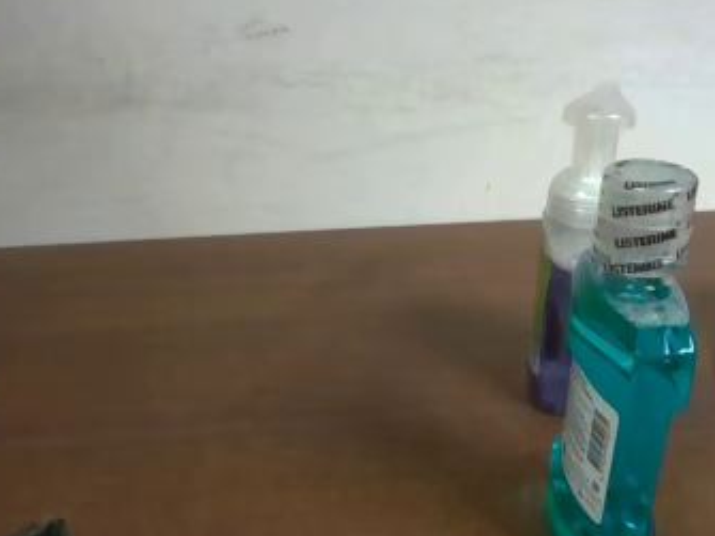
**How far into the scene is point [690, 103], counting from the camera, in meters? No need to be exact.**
About 0.60 m.

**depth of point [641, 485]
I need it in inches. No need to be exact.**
About 10 in.

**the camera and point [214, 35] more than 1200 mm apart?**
No.

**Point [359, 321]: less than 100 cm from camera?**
Yes.

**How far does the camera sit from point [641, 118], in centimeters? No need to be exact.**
About 61 cm.

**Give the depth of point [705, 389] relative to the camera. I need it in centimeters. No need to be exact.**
About 40 cm.

